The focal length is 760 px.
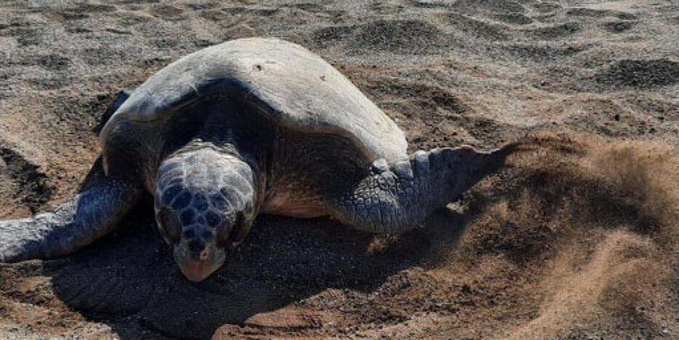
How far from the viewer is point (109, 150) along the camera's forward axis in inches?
128

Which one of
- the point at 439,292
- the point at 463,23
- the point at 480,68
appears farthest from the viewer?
the point at 463,23

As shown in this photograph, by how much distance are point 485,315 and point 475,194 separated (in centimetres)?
80

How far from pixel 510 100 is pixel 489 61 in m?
0.78

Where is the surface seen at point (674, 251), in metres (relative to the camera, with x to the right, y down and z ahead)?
(1.13, 0.28, 2.70)

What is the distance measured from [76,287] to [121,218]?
1.36 ft

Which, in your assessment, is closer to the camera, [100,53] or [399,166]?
[399,166]

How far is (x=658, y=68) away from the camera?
4.68 m

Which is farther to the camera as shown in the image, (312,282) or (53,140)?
(53,140)

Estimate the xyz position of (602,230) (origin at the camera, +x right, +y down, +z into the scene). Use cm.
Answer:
(98, 23, 295)

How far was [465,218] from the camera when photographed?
3198mm

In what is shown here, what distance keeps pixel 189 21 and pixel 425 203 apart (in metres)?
3.58

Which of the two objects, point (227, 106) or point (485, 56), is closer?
point (227, 106)

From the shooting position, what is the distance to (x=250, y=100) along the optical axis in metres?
3.07

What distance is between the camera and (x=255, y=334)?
8.11ft

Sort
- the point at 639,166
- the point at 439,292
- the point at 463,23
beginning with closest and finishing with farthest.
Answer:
the point at 439,292
the point at 639,166
the point at 463,23

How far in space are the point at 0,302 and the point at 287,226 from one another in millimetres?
1153

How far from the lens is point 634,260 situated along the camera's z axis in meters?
2.66

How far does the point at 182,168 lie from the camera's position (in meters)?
2.71

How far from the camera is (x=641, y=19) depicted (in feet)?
19.2

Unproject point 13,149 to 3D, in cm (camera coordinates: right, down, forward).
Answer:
(-162, -10, 366)

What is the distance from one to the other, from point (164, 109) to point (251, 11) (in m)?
3.54

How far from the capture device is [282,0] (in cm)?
694
